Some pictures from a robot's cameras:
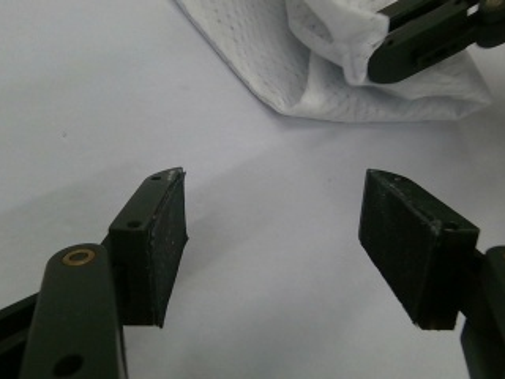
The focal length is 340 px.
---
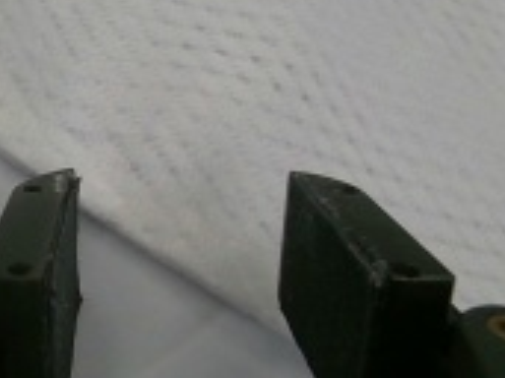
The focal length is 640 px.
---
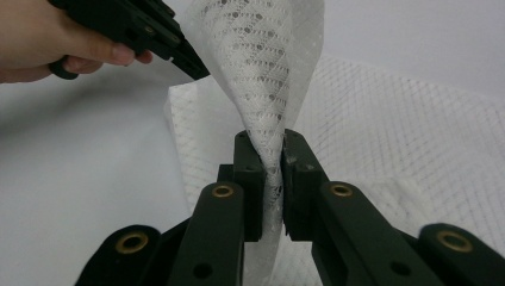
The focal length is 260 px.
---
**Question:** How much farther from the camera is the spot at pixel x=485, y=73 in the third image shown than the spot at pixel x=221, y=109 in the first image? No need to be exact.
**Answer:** 2 in

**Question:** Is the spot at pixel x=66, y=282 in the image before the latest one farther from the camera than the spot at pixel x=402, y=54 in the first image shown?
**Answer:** no

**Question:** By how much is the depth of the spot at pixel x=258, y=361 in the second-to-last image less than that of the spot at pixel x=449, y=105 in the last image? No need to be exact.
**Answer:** 3 in

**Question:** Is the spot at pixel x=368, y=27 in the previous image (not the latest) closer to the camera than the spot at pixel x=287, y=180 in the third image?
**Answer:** no

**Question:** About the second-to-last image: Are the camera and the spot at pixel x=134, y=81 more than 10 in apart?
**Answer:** no

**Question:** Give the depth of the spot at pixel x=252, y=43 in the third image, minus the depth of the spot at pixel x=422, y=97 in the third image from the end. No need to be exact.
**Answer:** -4 in

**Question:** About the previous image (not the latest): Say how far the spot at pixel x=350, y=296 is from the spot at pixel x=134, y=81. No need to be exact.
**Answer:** about 3 in

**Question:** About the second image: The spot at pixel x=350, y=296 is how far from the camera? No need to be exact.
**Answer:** about 3 in

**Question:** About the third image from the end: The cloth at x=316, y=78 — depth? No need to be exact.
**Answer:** about 7 in

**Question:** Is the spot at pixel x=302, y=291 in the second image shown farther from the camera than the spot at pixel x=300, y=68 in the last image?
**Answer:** no

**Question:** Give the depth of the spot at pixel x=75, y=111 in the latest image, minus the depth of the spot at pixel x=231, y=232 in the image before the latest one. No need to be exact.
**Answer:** 6 in

